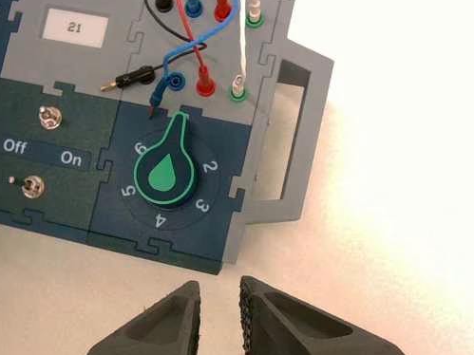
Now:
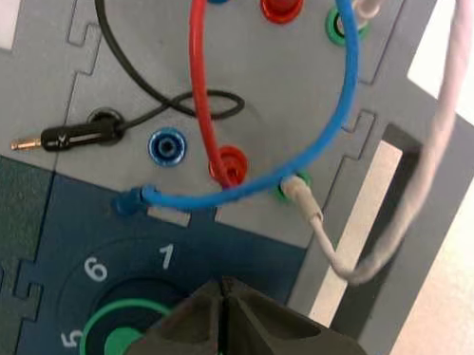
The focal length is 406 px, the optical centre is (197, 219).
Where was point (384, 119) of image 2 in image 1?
[279, 57]
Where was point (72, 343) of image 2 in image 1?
[128, 193]
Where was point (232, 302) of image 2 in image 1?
on the gripper
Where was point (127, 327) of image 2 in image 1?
[158, 158]
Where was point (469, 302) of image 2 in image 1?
[392, 207]
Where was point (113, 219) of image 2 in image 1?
[149, 121]
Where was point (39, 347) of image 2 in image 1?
[109, 198]
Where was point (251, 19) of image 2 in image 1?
[210, 22]
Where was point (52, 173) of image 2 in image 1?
[119, 101]
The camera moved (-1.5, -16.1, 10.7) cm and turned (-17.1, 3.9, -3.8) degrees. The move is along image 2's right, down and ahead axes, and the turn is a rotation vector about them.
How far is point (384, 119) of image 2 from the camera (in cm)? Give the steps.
Match in image 1: (279, 57)
Lens distortion: small
Without the rotation = (279, 57) rotated by (17.1, -3.9, 3.8) degrees = (280, -98)
Disparity in y = -98 − 119 = -217 px
Pixels from centre = -98 − 219 = -317 px
Depth = (focal length × move down − pixels from centre × move ahead) / disparity = (406 × (-16.1) − (-317) × 10.7) / (-217) = (-6536.6 − (-3391.9)) / (-217) = -3144.7 / (-217) = 14.5 cm
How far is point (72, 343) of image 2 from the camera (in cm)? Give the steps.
Match in image 1: (128, 193)
Lens distortion: small
Without the rotation = (128, 193) rotated by (17.1, -3.9, 3.8) degrees = (99, 58)
Disparity in y = 58 − 343 = -285 px
Pixels from centre = 58 − 219 = -161 px
Depth = (focal length × move down − pixels from centre × move ahead) / disparity = (406 × (-16.1) − (-161) × 10.7) / (-285) = (-6536.6 − (-1722.7)) / (-285) = -4813.9 / (-285) = 16.9 cm
